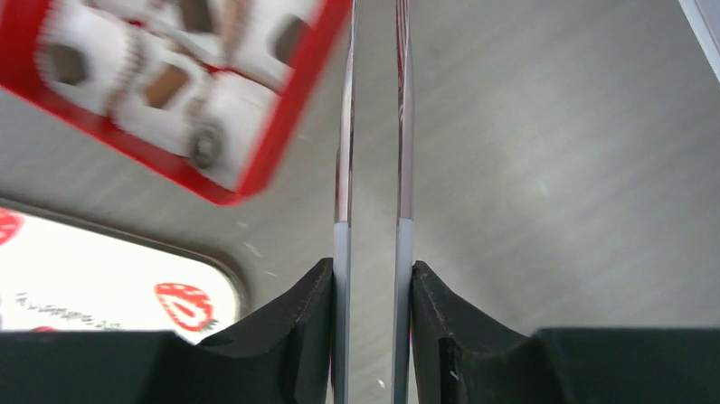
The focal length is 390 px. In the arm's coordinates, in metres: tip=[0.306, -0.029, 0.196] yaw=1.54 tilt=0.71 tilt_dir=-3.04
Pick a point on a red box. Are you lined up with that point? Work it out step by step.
Red box: pixel (23, 36)
Going straight down, the gripper lands at: (399, 206)
Error right in the picture ≈ -0.269 m
Error up in the picture ≈ 0.129 m
Picture right, in the arm's axes = (cos(yaw), sin(yaw)) = (cos(1.54), sin(1.54)) = (0.031, 1.000)
Picture up, in the arm's axes = (-sin(yaw), cos(yaw)) = (-1.000, 0.031)
Move = error right × picture right + error up × picture up = -0.269 × (0.031, 1.000) + 0.129 × (-1.000, 0.031) = (-0.137, -0.265) m
New position = tip + move = (0.306, -0.029) + (-0.137, -0.265) = (0.169, -0.294) m
Length of the move = √((-0.137)² + (-0.265)²) = 0.298 m
Lined up (within 0.02 m)? 0.298 ≥ 0.02, so no
